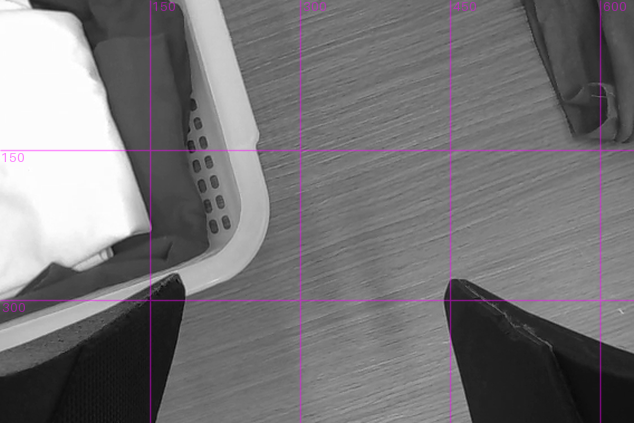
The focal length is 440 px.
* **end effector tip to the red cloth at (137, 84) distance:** 214 millimeters
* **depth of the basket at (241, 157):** 214 millimeters
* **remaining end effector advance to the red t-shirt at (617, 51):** 196 millimeters
